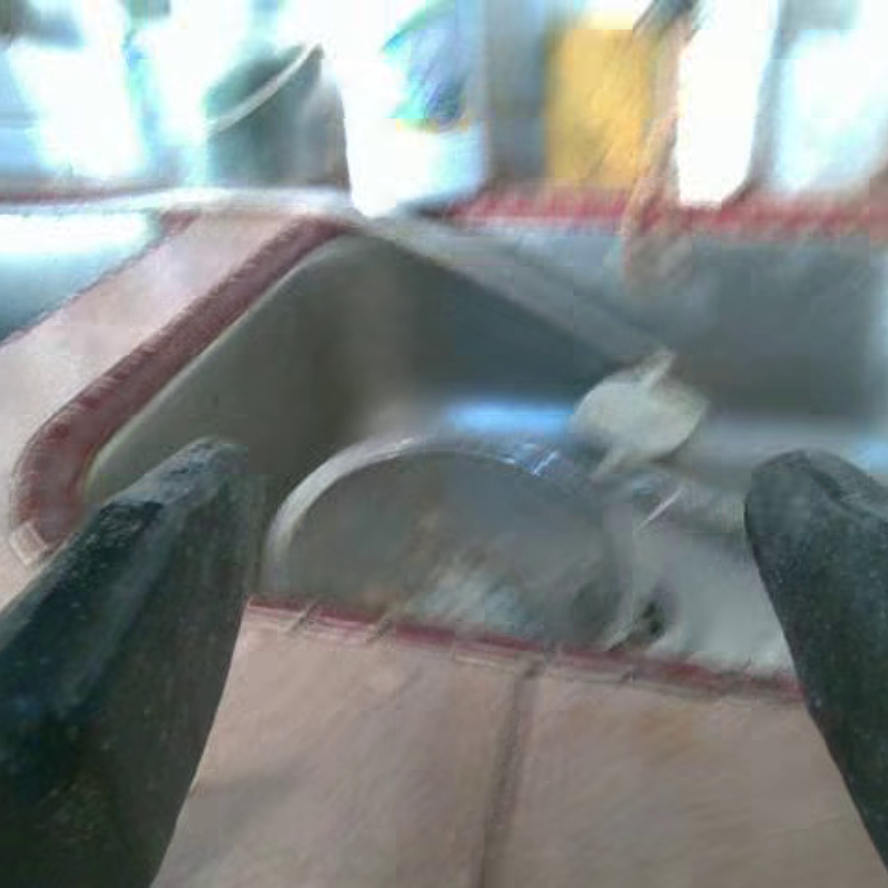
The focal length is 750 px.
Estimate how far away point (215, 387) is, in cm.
33.3
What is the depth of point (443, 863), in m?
0.126
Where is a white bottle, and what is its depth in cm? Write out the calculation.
Location: (407, 56)
Endpoints: (345, 109), (481, 101)
Size in pixels = sqrt((481 - 345)^2 + (109 - 101)^2) = 136 px
True size: about 7.6 cm
Distance = focal length * true size / size in pixels = 750 * 7.6 / 136 = 41.9 cm
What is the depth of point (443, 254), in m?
0.435
